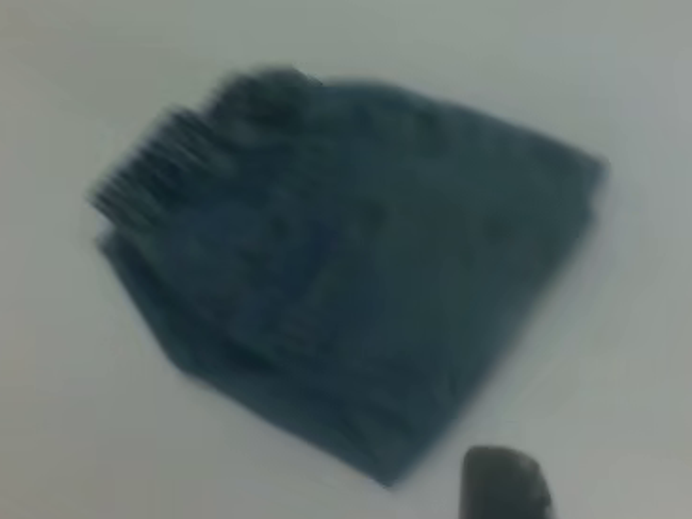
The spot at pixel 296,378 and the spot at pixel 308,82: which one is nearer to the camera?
The spot at pixel 296,378
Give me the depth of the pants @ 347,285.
Approximately 0.670 m
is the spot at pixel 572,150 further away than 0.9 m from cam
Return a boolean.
False
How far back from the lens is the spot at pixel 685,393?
Approximately 0.620 m
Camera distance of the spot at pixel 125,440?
Approximately 0.638 m
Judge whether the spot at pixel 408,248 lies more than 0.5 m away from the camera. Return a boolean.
True
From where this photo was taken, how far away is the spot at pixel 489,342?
Approximately 0.642 m
